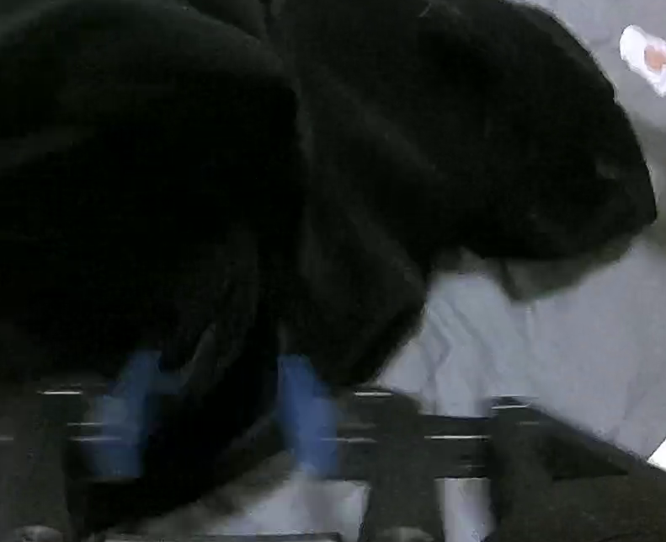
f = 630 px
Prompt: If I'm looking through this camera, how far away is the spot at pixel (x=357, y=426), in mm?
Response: Close to 102 mm.

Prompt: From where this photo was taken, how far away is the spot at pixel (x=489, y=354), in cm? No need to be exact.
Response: Roughly 30 cm.

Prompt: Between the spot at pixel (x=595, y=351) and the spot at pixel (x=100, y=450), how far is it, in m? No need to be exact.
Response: They're about 0.28 m apart.

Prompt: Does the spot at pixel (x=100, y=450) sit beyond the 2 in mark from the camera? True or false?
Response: true

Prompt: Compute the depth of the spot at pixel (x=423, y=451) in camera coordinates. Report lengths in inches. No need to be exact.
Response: 4 in, roughly.

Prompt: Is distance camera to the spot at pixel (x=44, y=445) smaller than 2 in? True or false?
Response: false

